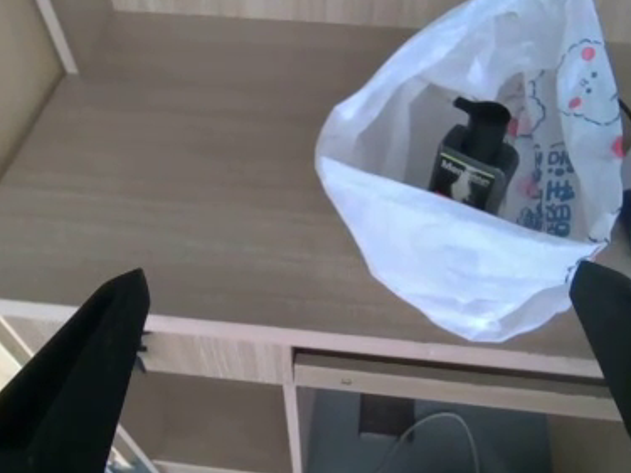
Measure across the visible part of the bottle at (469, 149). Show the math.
True size ≈ 6.1 cm
Edge pixels: (443, 140), (516, 165)
Size in the image = √((516 − 443)² + (165 − 140)²) = 77 px
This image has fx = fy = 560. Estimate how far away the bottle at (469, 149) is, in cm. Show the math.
Depth = focal length × true size ÷ size in the image = 560 × 6.1 ÷ 77 = 44.4 cm
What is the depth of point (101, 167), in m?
0.576
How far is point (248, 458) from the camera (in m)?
1.002
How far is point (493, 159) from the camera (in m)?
0.440
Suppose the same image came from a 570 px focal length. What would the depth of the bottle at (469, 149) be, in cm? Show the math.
Depth = focal length × true size ÷ size in the image = 570 × 6.1 ÷ 77 = 45.2 cm
